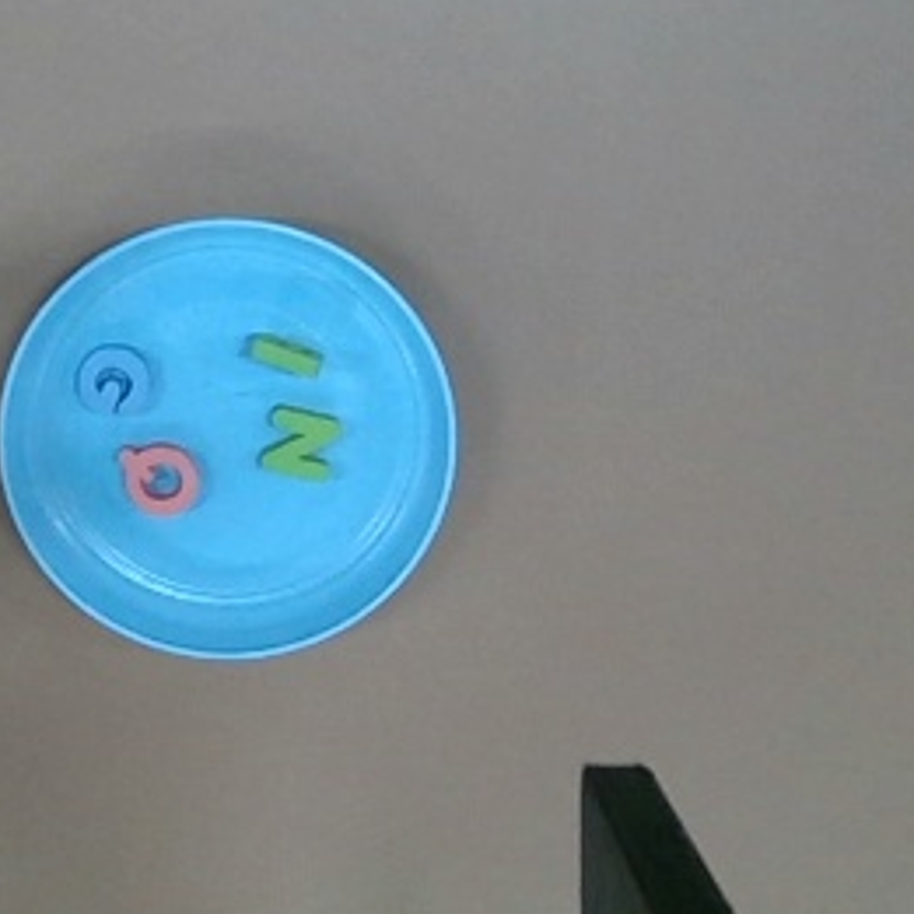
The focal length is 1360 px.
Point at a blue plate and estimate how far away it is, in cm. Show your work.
Pixel: (232, 597)
Edge pixels: (227, 222), (227, 660)
Apparent size = 660 - 222 = 438 px
Actual size ≈ 19.6 cm
Distance from the camera = focal length · actual size / apparent size = 1360 · 19.6 / 438 = 60.9 cm
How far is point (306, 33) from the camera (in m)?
0.577
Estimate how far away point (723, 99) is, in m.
0.583
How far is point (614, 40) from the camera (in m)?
0.578
